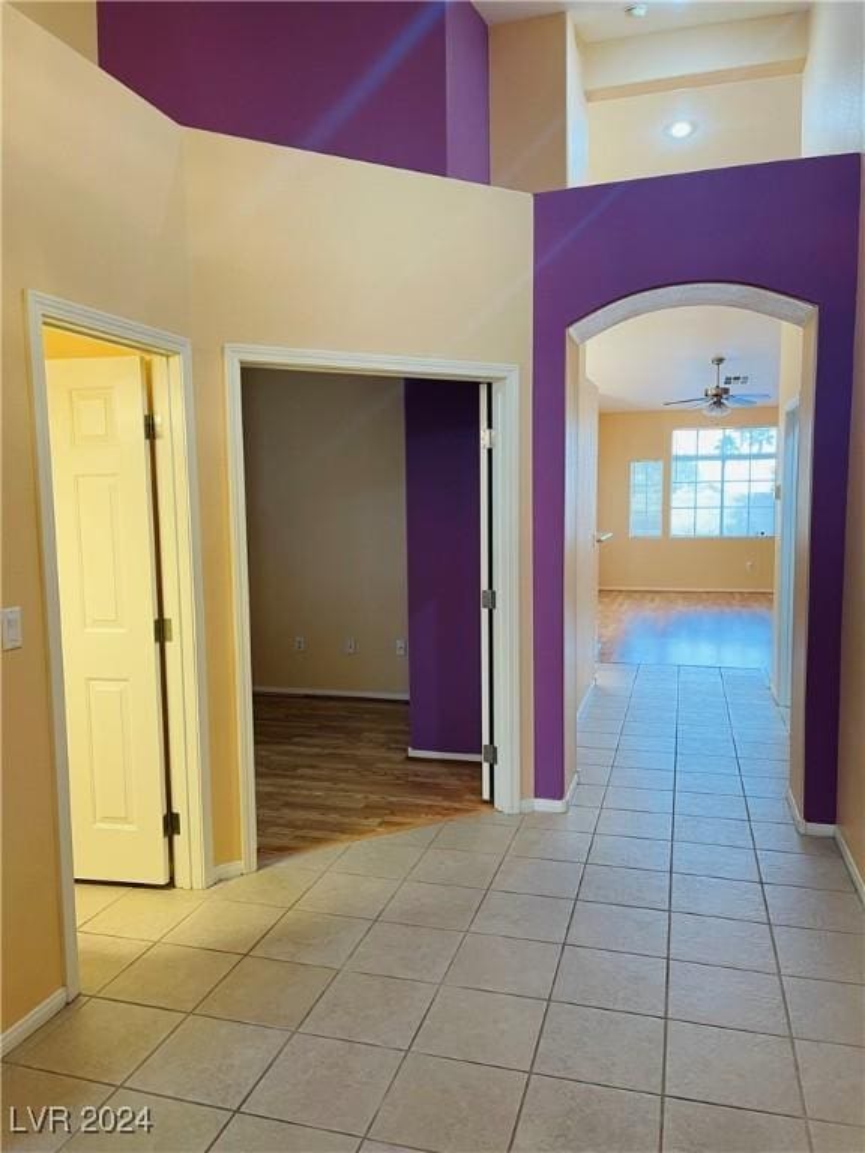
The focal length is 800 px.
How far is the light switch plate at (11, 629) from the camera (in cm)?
224.4
